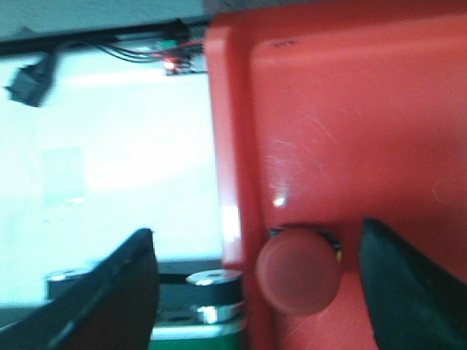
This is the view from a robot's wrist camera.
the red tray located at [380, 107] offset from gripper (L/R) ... right by 7.5cm
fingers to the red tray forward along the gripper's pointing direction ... 15.8cm
